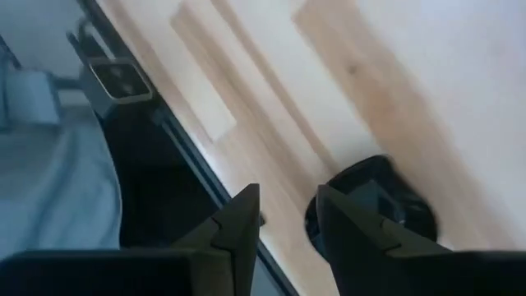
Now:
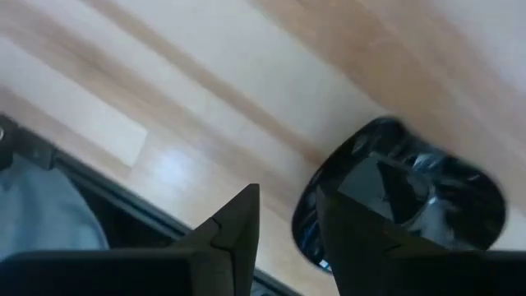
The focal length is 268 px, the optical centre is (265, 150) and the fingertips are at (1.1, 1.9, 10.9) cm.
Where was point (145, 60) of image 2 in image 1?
[256, 82]
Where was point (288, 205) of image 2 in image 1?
[306, 200]
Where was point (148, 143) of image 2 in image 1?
[233, 131]
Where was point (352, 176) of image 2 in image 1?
[353, 194]
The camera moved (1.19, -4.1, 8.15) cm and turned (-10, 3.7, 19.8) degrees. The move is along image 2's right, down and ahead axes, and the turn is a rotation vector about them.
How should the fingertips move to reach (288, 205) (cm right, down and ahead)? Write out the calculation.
Match in image 1: (306, 200)
Lens distortion: small
Corrected for the turn = (306, 200) rotated by (10, -3.7, -19.8) degrees = (295, 140)
Shift in y = 140 - 205 = -65 px
Pixels from centre = 140 - 150 = -10 px
Depth = (focal length * move down - pixels from centre * move ahead) / shift = (268 * (-4.1) - (-10) * 8.15) / (-65) = (-1098.8 - (-81.5)) / (-65) = -1017.3 / (-65) = 15.7 cm
Right of the camera = (x - centre x) * depth / focal length = (288 - 265) * 15.7 / 268 = 1.3 cm
Down from the camera = (y - centre y) * depth / focal length = (205 - 150) * 15.7 / 268 = 3.2 cm
From the fingertips = (right, down, depth) - fingertips = (1.3, 3.2, 15.7) - (1.1, 1.9, 10.9) = (0.2, 1.3, 4.8) cm
Is that point where the fingertips would close? no
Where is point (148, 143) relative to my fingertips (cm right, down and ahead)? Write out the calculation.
Match in image 1: (233, 131)
Lens distortion: small
Corrected for the turn = (233, 131) rotated by (10, -3.7, -19.8) degrees = (202, 99)
Shift in x = 202 - 148 = 54 px
Pixels from centre = 202 - 265 = -63 px
Depth = (focal length * move right - pixels from centre * move ahead) / shift = (268 * 1.19 - (-63) * 8.15) / 54 = (318.92 - (-513.45)) / 54 = 832.37 / 54 = 15.4 cm
Right of the camera = (x - centre x) * depth / focal length = (148 - 265) * 15.4 / 268 = -6.7 cm
Down from the camera = (y - centre y) * depth / focal length = (143 - 150) * 15.4 / 268 = -0.4 cm
From the fingertips = (right, down, depth) - fingertips = (-6.7, -0.4, 15.4) - (1.1, 1.9, 10.9) = (-7.8, -2.3, 4.5) cm
Is that point where the fingertips would close? no
